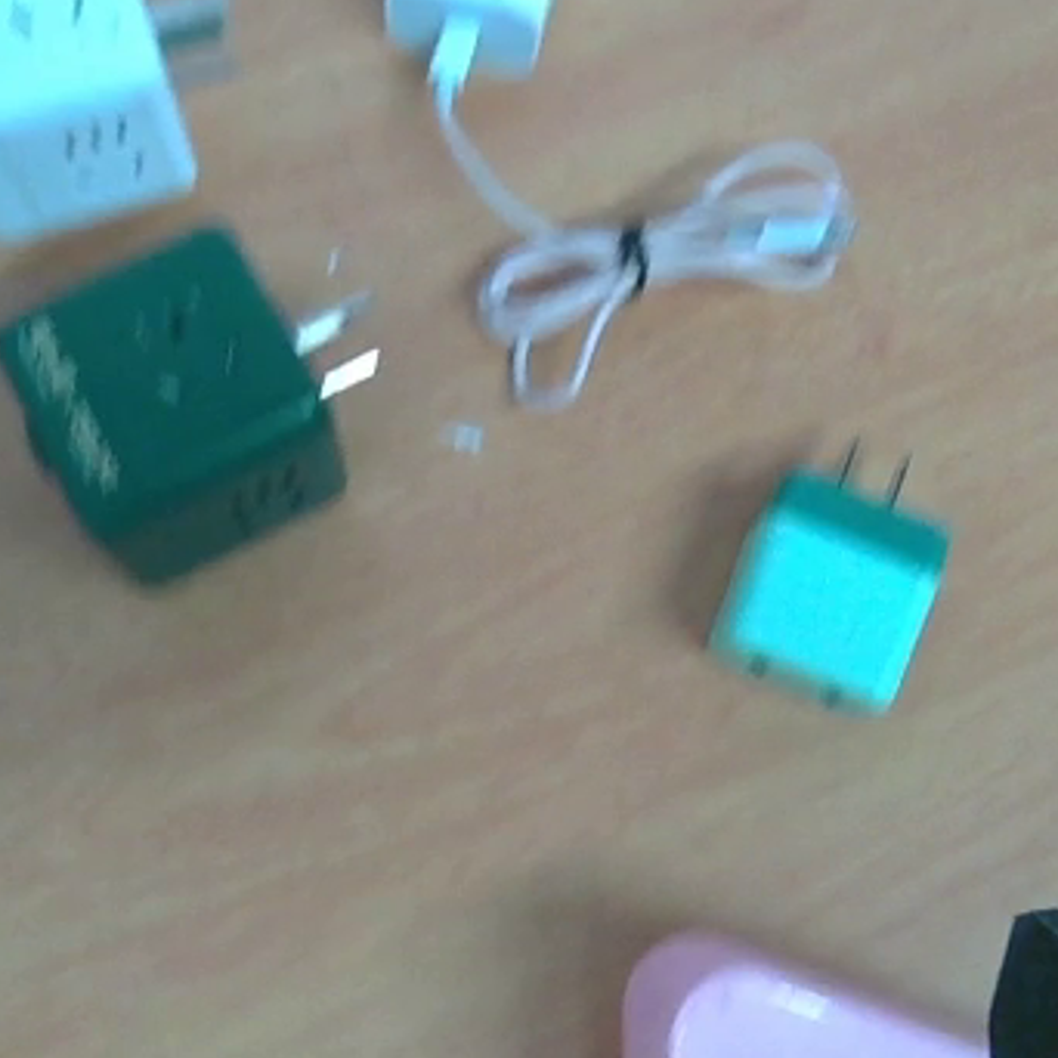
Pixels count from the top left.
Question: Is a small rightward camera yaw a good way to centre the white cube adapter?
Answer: No.

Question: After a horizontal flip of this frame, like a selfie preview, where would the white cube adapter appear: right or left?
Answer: Right.

